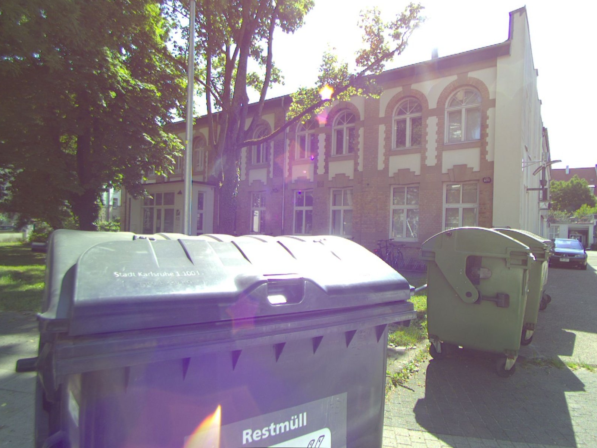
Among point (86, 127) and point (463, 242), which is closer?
point (463, 242)

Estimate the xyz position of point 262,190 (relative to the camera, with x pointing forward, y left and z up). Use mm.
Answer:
(19578, 1915, 1718)

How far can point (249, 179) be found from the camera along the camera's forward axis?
65.4 feet

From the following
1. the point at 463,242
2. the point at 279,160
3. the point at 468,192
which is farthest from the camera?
the point at 279,160

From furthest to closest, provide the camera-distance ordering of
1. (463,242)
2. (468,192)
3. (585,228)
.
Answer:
(585,228)
(468,192)
(463,242)

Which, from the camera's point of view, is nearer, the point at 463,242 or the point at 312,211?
the point at 463,242

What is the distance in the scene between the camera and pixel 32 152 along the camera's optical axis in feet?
47.8

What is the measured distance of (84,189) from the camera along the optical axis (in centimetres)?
1529

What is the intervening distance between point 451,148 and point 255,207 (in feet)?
33.3

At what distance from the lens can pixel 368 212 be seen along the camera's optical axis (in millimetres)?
15791

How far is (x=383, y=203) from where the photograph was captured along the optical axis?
15.5m

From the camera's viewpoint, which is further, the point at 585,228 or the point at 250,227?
the point at 585,228

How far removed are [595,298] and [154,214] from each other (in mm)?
20213

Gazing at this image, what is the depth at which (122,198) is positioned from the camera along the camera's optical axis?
26.7 metres

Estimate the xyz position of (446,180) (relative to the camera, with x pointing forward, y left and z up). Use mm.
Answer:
(14386, -5706, 1621)

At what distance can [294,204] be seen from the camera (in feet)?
60.4

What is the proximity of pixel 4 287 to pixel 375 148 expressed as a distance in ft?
43.5

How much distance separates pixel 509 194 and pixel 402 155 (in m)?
4.17

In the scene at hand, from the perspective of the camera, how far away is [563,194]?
8217 centimetres

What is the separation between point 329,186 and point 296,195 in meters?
3.49

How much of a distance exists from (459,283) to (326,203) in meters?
13.4

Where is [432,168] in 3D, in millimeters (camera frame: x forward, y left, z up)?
(14446, -5165, 2042)

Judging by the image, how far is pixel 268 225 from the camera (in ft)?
62.4
